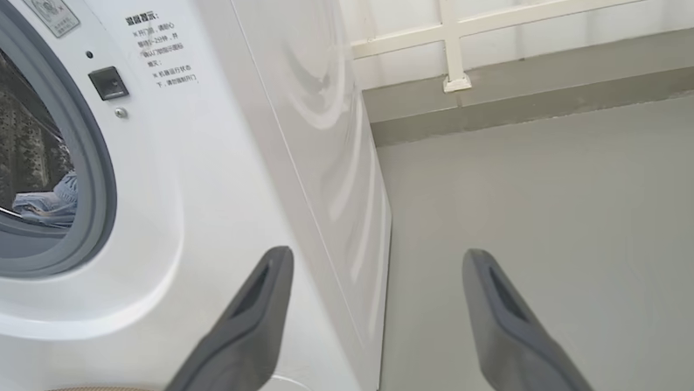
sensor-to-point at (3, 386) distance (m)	0.572
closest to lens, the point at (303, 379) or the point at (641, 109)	point at (303, 379)
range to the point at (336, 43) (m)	0.577
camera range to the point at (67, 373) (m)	0.528
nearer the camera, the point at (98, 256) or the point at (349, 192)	point at (98, 256)
